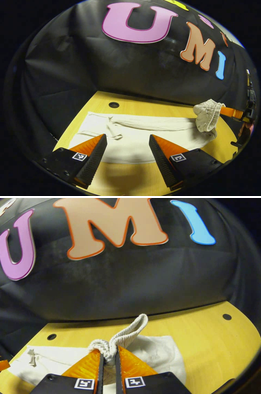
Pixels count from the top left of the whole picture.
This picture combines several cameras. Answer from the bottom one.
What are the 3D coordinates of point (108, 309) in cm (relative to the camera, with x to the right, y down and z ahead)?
(-8.5, 5.7, 41.7)

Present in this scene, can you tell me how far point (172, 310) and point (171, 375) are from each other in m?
0.43

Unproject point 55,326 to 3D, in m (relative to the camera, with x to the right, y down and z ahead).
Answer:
(-0.375, 0.174, 0.449)

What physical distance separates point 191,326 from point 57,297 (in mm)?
542

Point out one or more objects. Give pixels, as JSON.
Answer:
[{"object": "trousers", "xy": [159, 354]}, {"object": "table", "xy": [232, 347]}, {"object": "drawstring", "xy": [32, 356]}]

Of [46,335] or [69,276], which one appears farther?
[46,335]

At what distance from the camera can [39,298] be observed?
1.070 feet

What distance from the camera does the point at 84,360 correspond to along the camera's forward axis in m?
0.09

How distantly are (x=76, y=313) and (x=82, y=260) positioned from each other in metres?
0.24

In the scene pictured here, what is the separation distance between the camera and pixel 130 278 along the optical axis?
0.37 m

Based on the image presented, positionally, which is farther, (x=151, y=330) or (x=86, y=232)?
(x=151, y=330)

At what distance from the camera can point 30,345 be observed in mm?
294

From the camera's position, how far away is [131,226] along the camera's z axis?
11.15 inches

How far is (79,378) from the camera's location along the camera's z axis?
0.06 metres

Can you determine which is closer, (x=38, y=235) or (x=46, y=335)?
(x=38, y=235)

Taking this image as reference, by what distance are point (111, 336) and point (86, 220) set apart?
1.525 feet

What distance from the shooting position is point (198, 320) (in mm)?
417

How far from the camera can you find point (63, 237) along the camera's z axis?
0.24 metres
